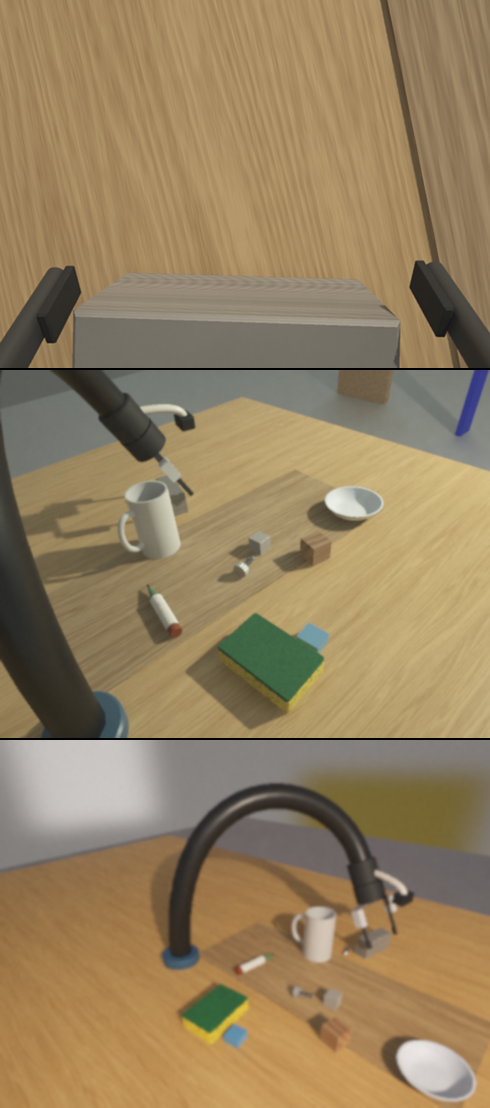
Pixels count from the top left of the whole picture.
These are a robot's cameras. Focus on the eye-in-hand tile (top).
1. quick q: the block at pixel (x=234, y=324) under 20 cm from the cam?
Yep.
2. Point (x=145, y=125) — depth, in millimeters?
155 mm.
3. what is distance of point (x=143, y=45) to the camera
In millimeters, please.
155 mm.
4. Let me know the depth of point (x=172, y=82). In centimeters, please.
15.4 cm.
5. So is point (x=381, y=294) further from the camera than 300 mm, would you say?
Nope.
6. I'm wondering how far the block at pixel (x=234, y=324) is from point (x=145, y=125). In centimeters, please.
8.5 cm.
